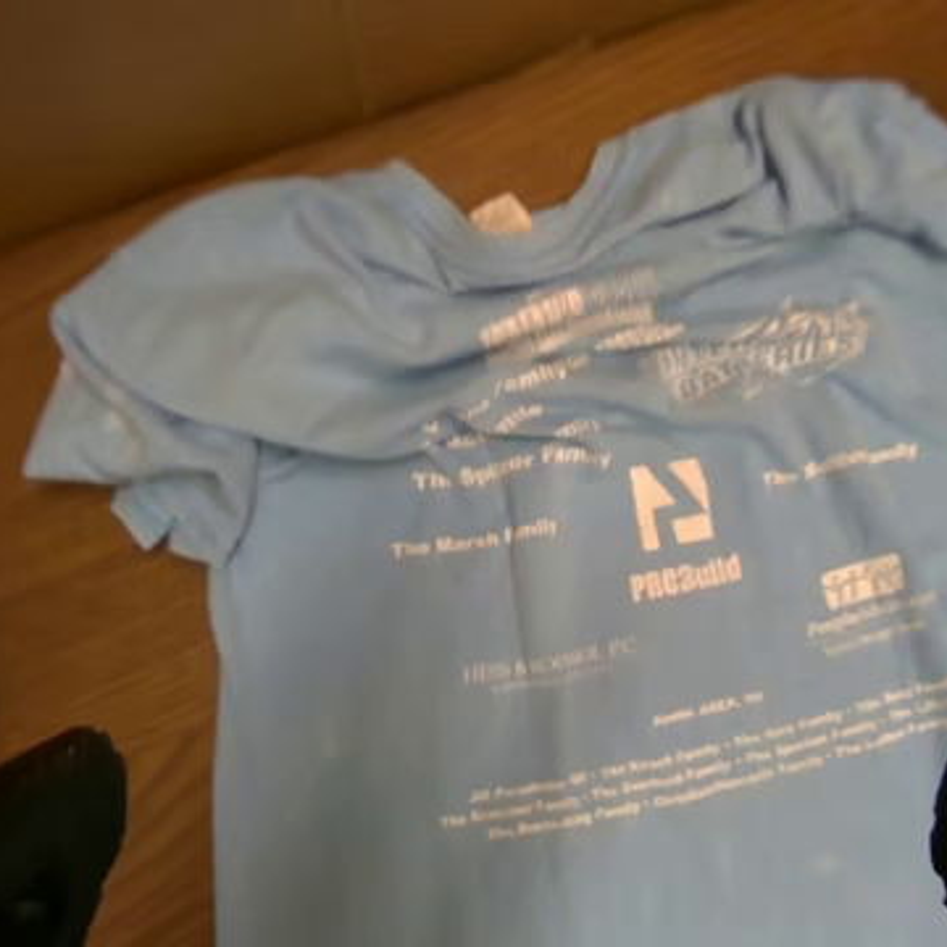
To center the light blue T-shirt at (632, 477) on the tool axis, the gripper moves 48 mm to the right and 114 mm down.
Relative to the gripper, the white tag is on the left.
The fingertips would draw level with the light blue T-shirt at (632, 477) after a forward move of 308 mm.
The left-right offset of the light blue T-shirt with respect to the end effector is 48 mm to the right.
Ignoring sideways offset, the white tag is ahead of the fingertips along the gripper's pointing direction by 370 mm.
